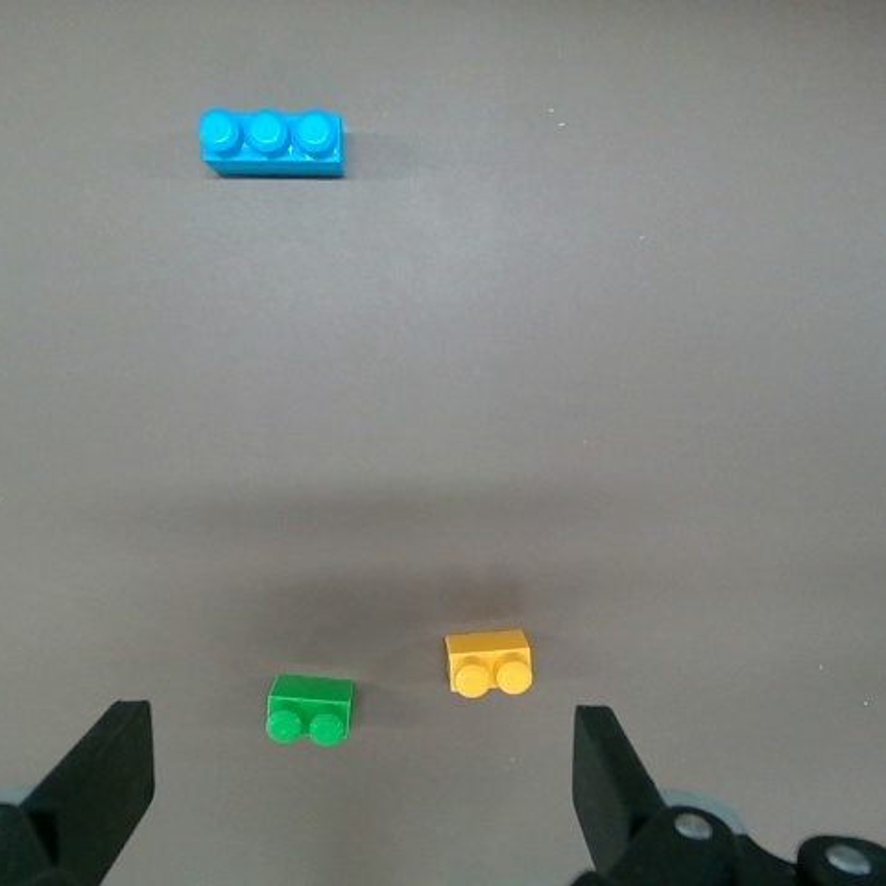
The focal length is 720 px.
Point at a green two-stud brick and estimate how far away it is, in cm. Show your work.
Pixel: (305, 706)
Endpoints: (267, 707), (350, 714)
Size in pixels = √((350 - 267)² + (714 - 707)²) = 83 px
Real size ≈ 6.3 cm
Distance from the camera = focal length · real size / size in pixels = 720 · 6.3 / 83 = 54.7 cm
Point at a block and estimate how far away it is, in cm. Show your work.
Pixel: (264, 143)
Endpoints: (202, 143), (342, 143)
Size in pixels = 342 - 202 = 140 px
Real size ≈ 9.3 cm
Distance from the camera = focal length · real size / size in pixels = 720 · 9.3 / 140 = 47.8 cm
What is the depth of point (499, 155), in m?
0.52
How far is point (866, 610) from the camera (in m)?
0.58
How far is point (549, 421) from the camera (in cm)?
55.4
